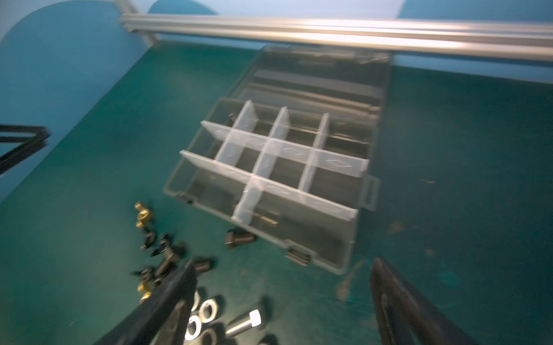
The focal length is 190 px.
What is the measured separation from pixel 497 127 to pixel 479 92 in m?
0.068

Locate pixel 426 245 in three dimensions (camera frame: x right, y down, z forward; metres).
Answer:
(0.193, 0.092, 0.246)

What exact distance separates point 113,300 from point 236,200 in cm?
24.3

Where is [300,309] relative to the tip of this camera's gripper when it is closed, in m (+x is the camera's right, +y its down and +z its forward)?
(0.028, 0.118, 0.152)

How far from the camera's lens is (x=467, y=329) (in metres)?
0.205

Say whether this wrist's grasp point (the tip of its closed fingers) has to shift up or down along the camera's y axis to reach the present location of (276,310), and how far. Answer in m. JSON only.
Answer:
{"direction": "down", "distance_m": 0.123}

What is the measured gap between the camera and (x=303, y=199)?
0.276 meters

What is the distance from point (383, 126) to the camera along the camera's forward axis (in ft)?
1.096

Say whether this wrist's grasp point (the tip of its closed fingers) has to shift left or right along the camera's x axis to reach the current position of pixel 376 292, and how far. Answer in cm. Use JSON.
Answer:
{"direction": "right", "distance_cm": 4.3}

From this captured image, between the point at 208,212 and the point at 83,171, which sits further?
the point at 83,171

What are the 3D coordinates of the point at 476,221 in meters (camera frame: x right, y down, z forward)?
(0.256, 0.064, 0.245)

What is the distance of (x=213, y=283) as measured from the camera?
0.937 ft

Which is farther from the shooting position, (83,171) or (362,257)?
(83,171)

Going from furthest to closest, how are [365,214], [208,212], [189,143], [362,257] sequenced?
[189,143] → [208,212] → [365,214] → [362,257]

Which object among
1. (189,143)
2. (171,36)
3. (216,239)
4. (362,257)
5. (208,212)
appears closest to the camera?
(362,257)

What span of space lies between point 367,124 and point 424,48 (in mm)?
140

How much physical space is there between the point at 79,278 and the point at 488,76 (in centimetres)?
78.3

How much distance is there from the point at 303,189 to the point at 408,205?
149 mm

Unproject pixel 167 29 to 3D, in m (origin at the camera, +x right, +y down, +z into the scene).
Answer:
(-0.309, -0.369, 0.555)

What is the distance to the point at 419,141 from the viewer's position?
308 millimetres

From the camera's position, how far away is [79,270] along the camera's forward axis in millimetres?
349

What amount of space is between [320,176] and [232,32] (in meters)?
0.390

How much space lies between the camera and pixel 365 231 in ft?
0.884

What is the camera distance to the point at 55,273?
0.357 m

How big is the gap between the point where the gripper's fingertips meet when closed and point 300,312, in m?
0.195

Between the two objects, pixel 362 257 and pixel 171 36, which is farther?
pixel 171 36

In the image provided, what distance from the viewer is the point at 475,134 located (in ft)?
0.960
